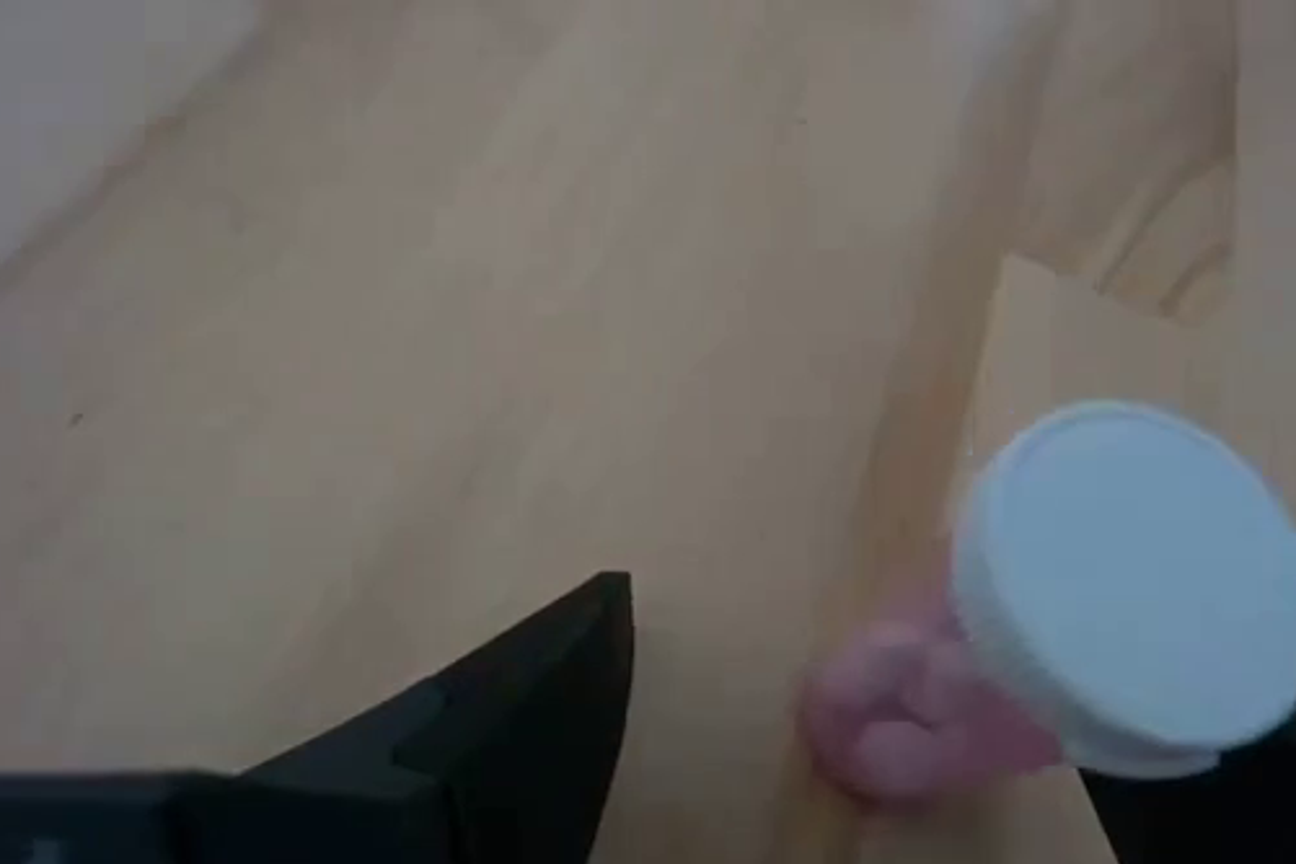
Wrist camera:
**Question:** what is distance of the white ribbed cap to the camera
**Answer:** 5.9 centimetres

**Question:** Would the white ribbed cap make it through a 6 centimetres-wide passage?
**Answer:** yes

